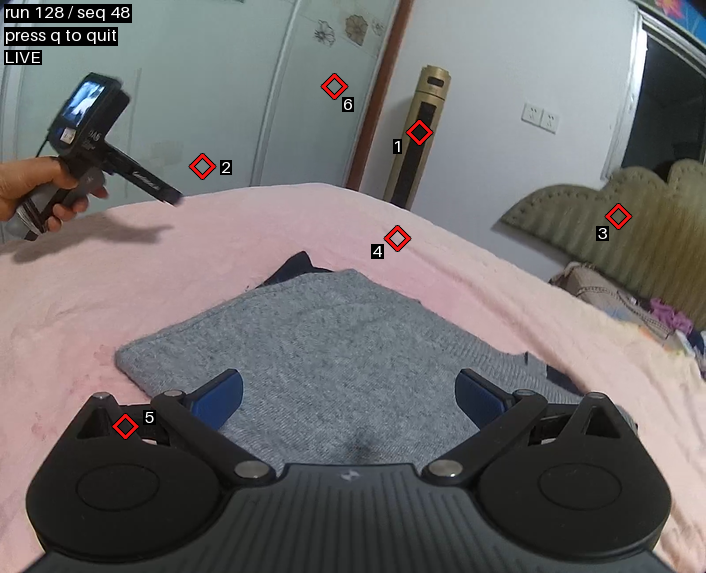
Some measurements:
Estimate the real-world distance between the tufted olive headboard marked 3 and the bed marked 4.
around 126.2 cm
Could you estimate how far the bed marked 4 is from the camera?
around 63.1 cm
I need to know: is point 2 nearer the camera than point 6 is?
yes
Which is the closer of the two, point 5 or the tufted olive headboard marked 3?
point 5
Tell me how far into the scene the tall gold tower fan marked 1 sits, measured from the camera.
around 126.1 cm
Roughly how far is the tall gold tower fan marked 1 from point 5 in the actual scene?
around 144.2 cm
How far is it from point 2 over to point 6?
around 72.9 cm
